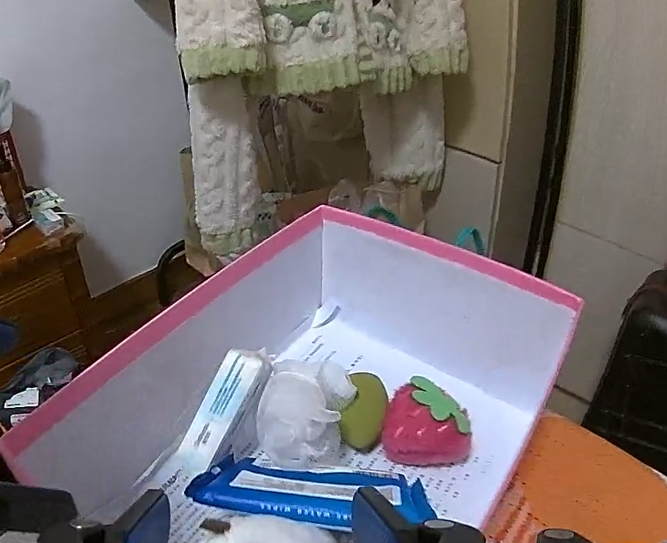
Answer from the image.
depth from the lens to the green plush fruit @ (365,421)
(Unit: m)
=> 0.342 m
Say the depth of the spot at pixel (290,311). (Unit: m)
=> 0.421 m
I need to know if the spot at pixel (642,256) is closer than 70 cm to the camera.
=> no
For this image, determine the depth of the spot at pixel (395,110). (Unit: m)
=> 1.140 m
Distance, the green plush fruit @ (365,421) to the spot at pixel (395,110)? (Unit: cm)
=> 92.1 cm
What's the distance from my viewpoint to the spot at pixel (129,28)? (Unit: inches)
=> 48.9 in
